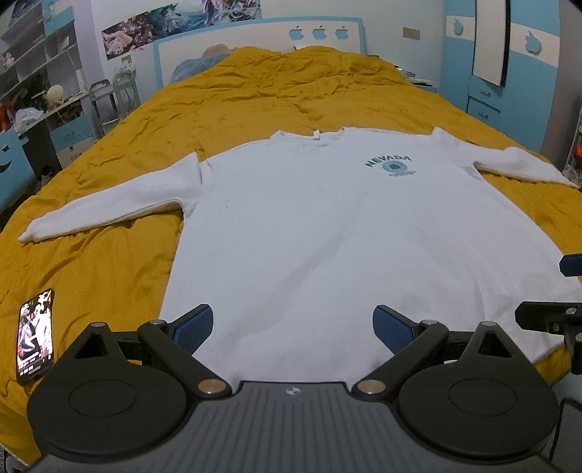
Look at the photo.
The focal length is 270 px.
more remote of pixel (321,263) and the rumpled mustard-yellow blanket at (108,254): The rumpled mustard-yellow blanket at (108,254)
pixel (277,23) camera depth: 151.4 cm
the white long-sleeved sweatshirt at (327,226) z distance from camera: 31.2 cm
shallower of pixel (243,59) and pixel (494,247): Pixel (494,247)
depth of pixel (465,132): 63.6 cm
